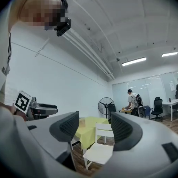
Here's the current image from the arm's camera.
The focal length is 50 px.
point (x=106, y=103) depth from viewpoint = 2421 mm.
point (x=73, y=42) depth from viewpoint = 1229 mm.
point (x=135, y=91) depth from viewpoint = 2501 mm.
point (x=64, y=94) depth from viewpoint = 1242 mm.
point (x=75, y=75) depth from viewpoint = 1629 mm.
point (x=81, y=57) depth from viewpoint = 2016 mm.
